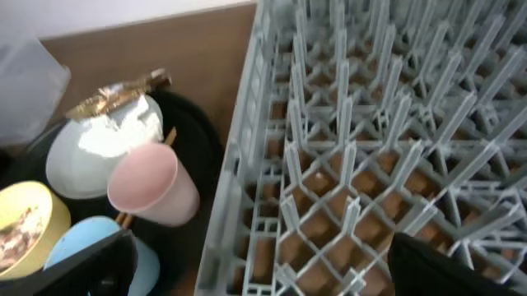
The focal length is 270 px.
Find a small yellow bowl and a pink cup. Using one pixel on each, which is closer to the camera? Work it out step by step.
Small yellow bowl: pixel (26, 196), depth ≈ 36.4 cm
Pink cup: pixel (152, 191), depth ≈ 30.8 cm
Compare the depths: 30.8 < 36.4
Closer to the camera: pink cup
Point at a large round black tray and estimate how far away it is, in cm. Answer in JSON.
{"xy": [176, 242], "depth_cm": 31.9}
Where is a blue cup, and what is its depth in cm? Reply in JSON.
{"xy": [94, 228], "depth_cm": 25.9}
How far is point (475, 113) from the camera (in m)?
0.321
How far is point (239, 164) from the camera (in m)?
0.269
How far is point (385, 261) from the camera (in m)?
0.263
